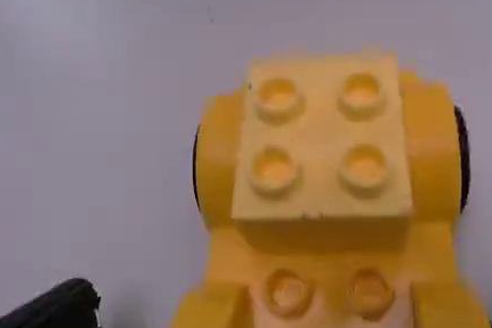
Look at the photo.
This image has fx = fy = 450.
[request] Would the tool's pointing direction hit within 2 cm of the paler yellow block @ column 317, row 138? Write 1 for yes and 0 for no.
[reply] 0
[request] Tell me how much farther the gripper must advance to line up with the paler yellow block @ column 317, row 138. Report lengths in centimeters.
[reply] 0.7 cm.
